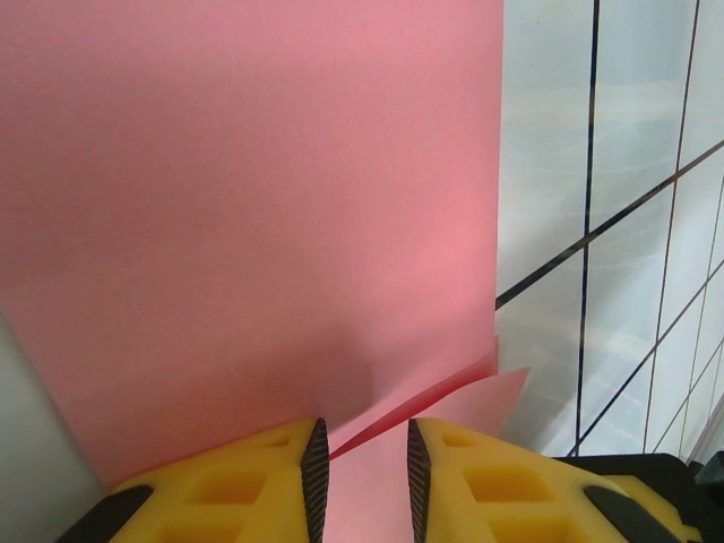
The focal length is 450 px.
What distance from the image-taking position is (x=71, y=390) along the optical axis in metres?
0.062

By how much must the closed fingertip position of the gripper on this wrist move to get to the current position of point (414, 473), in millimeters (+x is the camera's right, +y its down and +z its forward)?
(9, 5, -7)

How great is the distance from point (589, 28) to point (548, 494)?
0.447 feet

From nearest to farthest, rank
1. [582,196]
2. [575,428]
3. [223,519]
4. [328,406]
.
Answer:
[223,519], [328,406], [582,196], [575,428]

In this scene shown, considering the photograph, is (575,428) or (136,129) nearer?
(136,129)

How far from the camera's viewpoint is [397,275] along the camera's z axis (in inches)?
3.93

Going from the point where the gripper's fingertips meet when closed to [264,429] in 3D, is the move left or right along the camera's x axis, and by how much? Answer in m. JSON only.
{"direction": "left", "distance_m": 0.020}

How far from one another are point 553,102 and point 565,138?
0.046 ft

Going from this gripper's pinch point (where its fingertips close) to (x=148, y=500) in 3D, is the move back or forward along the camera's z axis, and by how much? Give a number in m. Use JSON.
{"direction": "back", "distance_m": 0.034}

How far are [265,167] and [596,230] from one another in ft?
0.466

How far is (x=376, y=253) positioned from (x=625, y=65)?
13.0 centimetres

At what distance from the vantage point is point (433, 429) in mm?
83

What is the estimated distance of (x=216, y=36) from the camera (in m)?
0.065

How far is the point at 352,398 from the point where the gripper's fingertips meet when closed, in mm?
9

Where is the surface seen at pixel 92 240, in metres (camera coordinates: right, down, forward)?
(-0.036, -0.005, 0.059)

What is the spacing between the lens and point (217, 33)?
65 mm

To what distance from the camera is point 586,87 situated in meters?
0.141

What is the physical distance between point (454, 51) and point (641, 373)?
0.232 metres

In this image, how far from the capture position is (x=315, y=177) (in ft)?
0.264

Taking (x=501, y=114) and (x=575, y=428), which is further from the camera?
(x=575, y=428)

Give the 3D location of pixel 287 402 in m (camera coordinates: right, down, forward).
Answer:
(-0.014, 0.025, 0.087)

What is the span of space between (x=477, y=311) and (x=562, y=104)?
0.068 m

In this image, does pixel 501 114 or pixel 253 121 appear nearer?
pixel 253 121

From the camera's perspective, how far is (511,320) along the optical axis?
0.456 feet

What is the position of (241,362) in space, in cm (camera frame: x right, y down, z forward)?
(-2.1, 1.5, 7.8)

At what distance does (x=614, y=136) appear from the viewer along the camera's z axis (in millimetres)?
162

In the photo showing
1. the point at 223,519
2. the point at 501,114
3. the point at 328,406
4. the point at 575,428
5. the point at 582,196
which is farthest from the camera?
the point at 575,428
